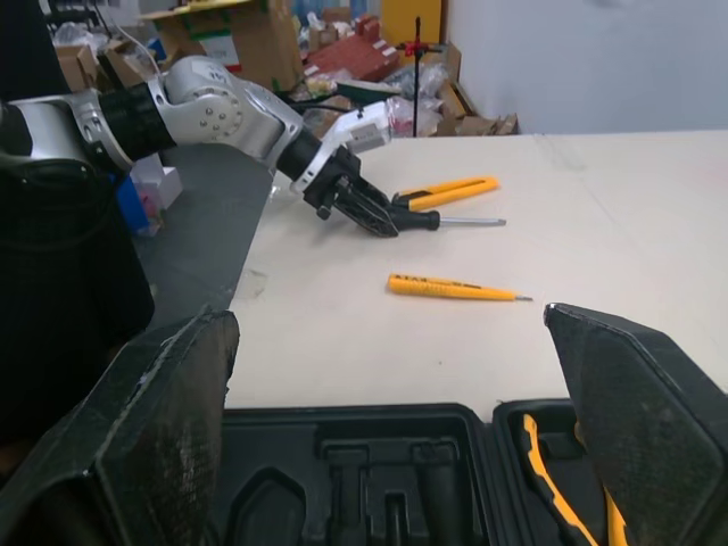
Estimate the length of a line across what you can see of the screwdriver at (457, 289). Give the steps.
Actual size ≈ 12.2 cm
Opposite edges: (388, 283), (529, 297)
Size in pixels = √((529 - 388)² + (297 - 283)²) = 142 px
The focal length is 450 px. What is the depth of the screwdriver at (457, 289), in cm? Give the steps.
Distance from the camera = focal length × actual size / size in pixels = 450 × 12.2 / 142 = 38.7 cm
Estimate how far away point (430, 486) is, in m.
0.24
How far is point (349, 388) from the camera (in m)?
0.31
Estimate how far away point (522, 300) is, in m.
0.38
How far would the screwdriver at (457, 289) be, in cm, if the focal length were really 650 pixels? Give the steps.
Distance from the camera = focal length × actual size / size in pixels = 650 × 12.2 / 142 = 55.8 cm
